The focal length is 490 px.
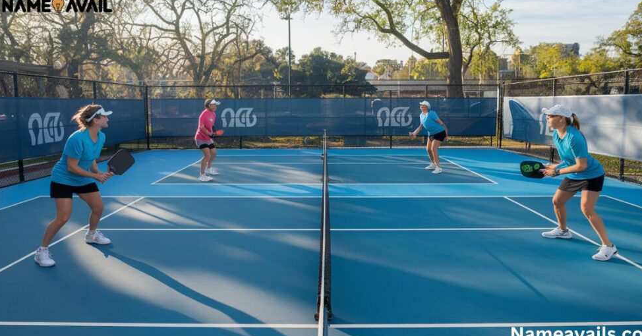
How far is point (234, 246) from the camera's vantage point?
273 inches

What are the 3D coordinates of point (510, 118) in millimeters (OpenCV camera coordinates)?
(7297, -1890, 18883)

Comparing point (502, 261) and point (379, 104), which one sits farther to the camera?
point (379, 104)

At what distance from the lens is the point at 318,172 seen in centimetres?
1389

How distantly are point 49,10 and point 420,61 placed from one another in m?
39.4

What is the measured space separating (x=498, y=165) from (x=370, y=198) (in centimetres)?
698

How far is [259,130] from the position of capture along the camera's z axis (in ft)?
66.7

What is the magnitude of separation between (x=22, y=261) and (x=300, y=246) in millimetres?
3539

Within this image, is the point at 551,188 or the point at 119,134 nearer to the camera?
the point at 551,188

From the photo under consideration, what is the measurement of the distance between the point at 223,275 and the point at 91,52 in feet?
90.5

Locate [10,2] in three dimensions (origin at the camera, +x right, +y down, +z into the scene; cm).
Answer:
(-1696, -904, 2690)

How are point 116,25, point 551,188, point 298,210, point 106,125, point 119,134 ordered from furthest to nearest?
point 116,25 → point 119,134 → point 551,188 → point 298,210 → point 106,125

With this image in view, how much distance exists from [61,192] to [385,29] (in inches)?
1001

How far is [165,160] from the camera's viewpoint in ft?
56.2

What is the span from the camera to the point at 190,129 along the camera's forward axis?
20.2 meters

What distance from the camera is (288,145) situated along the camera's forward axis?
72.4ft

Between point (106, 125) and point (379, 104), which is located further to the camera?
point (379, 104)

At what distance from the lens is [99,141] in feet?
20.3

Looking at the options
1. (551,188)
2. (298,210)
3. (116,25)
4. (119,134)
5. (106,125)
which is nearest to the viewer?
(106,125)

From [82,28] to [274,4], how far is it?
1133 centimetres

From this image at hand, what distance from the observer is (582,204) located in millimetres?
6150

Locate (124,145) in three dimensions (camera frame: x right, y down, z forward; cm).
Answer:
(-825, -93, 2065)

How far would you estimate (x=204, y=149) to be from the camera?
12.3m
